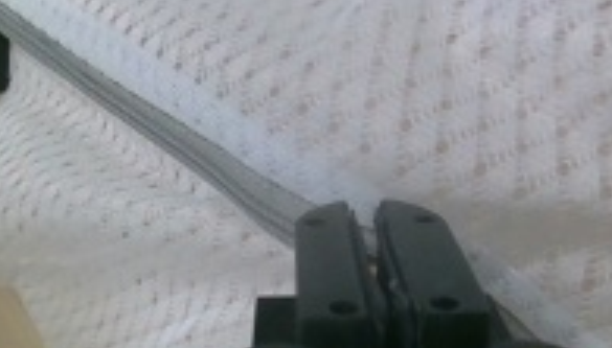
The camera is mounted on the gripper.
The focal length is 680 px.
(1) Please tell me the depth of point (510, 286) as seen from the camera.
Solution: 10.4 centimetres
